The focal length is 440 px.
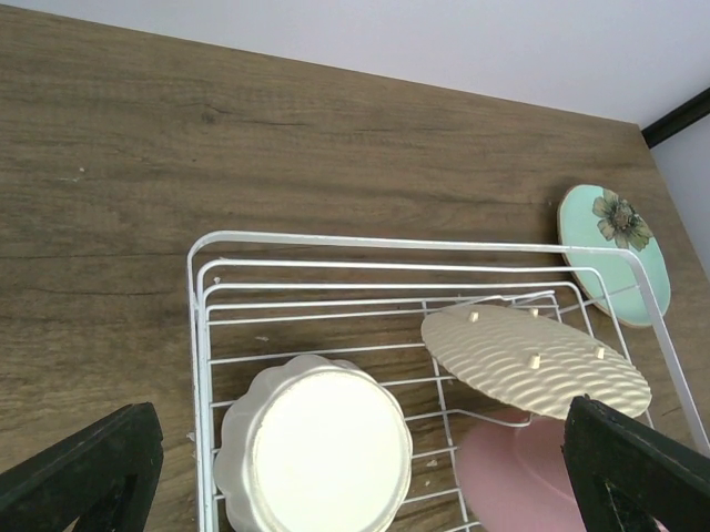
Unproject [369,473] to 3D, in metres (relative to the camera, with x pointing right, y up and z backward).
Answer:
(0.007, -0.136, -0.288)

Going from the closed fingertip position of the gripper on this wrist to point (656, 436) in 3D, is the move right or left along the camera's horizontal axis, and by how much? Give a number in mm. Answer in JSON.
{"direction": "right", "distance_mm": 50}

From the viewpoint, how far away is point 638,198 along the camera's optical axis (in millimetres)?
674

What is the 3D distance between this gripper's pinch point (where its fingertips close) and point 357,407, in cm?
21.0

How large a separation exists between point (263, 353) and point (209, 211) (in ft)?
0.428

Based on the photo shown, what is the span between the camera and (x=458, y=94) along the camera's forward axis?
57.7cm

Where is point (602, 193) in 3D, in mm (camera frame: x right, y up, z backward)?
(339, 106, -600)

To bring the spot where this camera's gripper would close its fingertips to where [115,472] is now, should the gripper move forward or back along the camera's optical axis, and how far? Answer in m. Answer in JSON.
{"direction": "back", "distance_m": 0.017}

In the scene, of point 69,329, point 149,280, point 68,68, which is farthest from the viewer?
point 68,68

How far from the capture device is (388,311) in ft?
1.342

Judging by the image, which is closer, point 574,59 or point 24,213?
point 24,213

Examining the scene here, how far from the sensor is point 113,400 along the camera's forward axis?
29.5cm

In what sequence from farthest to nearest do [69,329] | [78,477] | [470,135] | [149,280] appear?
1. [470,135]
2. [149,280]
3. [69,329]
4. [78,477]

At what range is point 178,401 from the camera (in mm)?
311

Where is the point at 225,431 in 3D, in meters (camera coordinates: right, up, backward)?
(-0.089, -0.108, -0.289)

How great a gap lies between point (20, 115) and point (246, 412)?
0.291 metres

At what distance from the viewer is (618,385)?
0.997 feet

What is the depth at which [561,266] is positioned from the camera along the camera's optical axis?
21.22 inches

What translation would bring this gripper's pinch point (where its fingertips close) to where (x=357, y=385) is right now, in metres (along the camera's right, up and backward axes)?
(-0.002, -0.045, -0.207)

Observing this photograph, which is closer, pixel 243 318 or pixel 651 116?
pixel 243 318

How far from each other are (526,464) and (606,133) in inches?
24.19

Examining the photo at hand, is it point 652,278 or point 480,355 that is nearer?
point 480,355

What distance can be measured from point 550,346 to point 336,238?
19.7cm

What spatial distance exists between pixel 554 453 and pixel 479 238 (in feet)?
0.846

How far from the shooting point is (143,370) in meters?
0.309

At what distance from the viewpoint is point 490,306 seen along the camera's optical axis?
394mm

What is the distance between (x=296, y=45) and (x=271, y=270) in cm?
25.6
